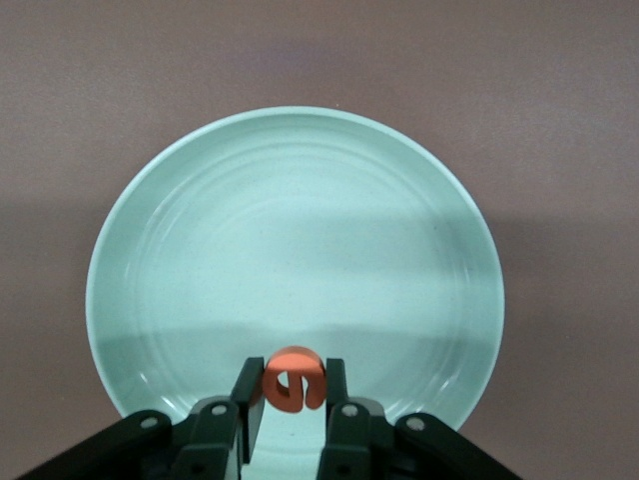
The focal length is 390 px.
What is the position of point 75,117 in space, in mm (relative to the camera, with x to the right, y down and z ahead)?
(-121, -61, 187)

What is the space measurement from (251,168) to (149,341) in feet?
0.34

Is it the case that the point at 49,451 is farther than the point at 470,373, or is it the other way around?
the point at 49,451

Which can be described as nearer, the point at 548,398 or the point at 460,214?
the point at 460,214

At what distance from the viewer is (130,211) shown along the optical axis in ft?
0.57

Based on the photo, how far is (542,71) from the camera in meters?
0.19

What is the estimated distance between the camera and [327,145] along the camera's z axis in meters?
0.18

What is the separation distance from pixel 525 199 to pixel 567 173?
0.03 m

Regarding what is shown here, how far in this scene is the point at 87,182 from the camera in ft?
0.63

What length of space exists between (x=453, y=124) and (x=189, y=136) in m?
0.13

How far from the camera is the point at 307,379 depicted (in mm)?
148

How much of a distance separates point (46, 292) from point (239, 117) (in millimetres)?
141

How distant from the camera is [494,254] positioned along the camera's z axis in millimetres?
179

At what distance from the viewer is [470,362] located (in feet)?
0.64

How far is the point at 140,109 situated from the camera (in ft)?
0.62

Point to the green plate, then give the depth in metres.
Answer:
(301, 230), 0.196 metres

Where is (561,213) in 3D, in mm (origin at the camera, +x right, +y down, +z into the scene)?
(127, -15, 203)

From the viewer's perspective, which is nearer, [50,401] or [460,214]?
[460,214]
